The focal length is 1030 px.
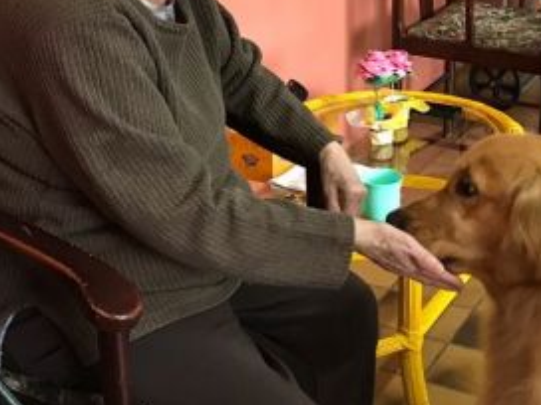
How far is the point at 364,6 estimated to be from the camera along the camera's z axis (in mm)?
3192

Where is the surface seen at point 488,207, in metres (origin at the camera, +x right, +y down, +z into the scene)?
(0.30, 0.01, 1.38)

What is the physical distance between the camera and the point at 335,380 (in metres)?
1.68

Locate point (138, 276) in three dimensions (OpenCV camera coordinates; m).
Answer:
(-0.17, 0.10, 1.39)

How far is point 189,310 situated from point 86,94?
35 cm

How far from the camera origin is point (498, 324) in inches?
57.7

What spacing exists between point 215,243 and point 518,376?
0.47 metres

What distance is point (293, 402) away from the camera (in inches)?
54.4

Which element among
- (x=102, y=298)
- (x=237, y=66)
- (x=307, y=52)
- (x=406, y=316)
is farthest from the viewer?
(x=307, y=52)

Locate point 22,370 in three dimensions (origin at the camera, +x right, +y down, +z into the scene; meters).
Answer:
(-0.32, 0.22, 1.43)

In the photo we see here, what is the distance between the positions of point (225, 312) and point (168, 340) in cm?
12

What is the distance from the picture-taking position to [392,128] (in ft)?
7.16

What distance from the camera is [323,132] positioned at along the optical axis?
1748mm

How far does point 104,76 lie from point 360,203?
1.98 feet

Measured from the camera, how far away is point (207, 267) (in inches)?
53.6

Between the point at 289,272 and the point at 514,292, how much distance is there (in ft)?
1.03

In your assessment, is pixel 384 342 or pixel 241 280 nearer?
pixel 241 280

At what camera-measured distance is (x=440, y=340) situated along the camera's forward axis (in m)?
2.34

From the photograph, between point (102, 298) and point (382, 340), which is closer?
point (102, 298)

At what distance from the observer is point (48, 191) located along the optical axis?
136cm

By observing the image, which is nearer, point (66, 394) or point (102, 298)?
point (102, 298)

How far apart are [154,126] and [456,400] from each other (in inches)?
43.9

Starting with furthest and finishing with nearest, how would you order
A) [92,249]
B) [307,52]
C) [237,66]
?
[307,52] > [237,66] > [92,249]
